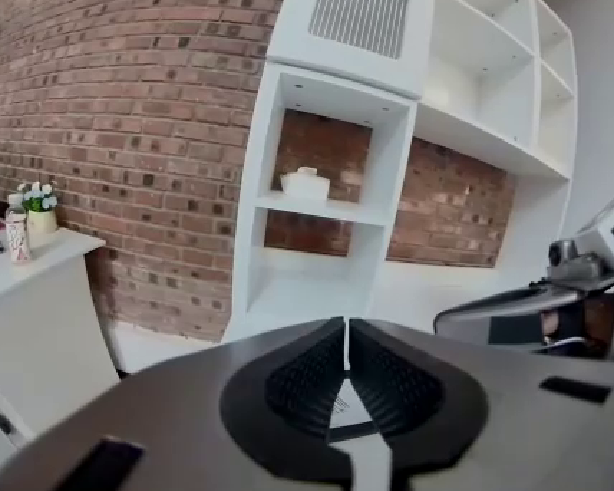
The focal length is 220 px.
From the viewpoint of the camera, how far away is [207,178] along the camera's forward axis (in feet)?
2.190

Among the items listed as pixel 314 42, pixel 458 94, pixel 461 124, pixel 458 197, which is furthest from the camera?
pixel 458 197

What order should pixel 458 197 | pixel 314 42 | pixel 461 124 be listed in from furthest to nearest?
pixel 458 197
pixel 461 124
pixel 314 42

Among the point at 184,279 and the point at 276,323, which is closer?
the point at 276,323

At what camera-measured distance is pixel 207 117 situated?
602 millimetres

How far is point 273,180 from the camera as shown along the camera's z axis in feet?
2.214

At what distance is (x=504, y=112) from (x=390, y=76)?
1.680 ft

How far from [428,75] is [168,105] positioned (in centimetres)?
88.5

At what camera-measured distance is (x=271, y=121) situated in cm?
37.5

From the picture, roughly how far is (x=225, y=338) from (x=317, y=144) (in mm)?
587

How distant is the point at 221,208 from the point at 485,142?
2.737 feet

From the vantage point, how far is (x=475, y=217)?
78.2cm

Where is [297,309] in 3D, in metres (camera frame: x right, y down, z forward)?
(-0.023, 0.150, 0.512)

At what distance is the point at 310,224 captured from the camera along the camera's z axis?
0.738 meters

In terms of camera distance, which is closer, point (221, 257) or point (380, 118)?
point (380, 118)

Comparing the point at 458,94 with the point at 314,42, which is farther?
the point at 458,94

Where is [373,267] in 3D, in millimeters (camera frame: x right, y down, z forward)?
(144, 51, 462)

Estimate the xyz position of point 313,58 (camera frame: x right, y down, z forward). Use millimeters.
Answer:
(0, -323, 295)

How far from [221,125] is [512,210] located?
3.935ft

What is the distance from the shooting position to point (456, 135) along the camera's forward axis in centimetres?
45.2

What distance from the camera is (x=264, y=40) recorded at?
1.719 ft

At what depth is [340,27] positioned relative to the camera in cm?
27.5

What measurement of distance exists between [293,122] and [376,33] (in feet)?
1.266
